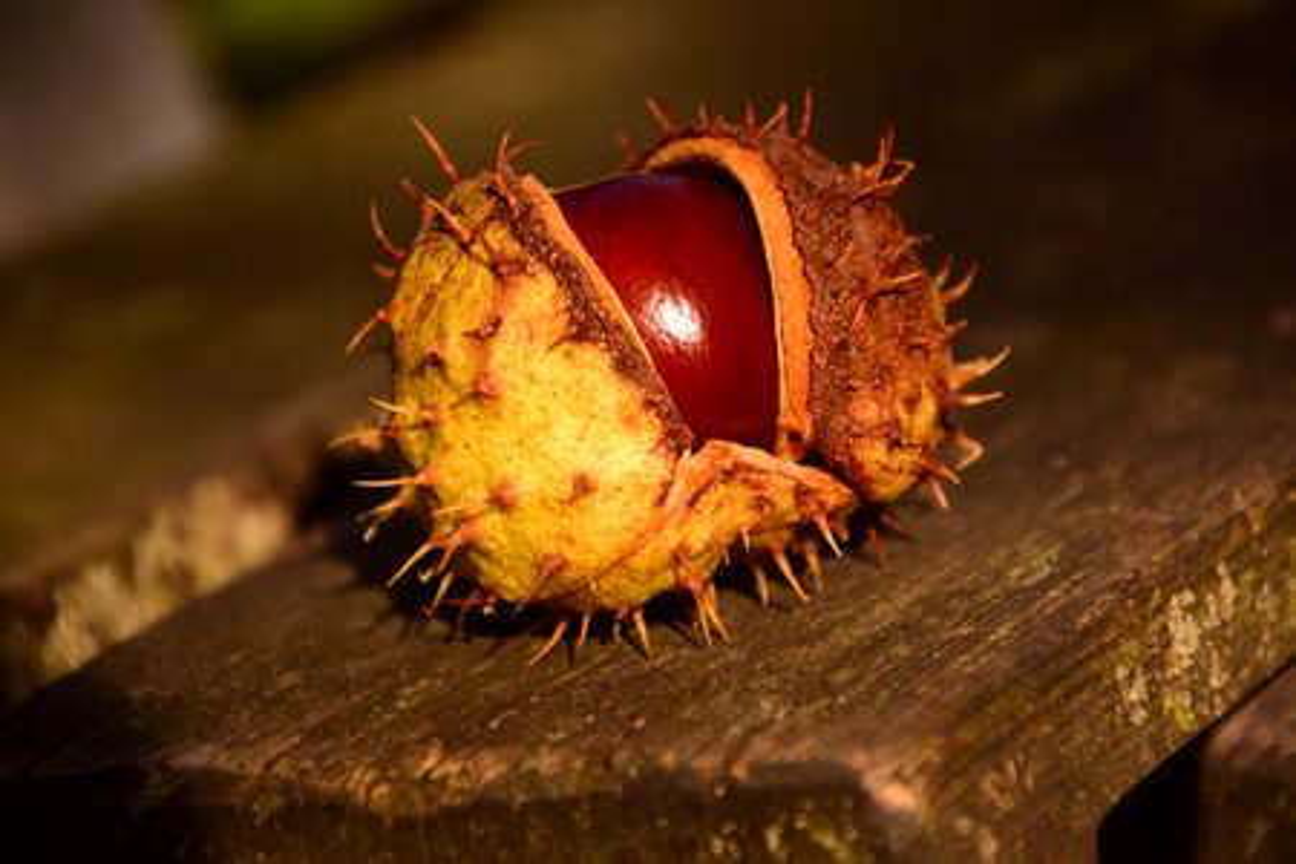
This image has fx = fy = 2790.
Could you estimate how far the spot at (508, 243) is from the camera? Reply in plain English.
25.5cm.
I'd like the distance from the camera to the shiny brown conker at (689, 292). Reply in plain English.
25.5cm from the camera.
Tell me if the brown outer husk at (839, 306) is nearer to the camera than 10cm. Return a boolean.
False
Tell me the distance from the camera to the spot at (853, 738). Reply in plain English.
Depth: 22.9cm.
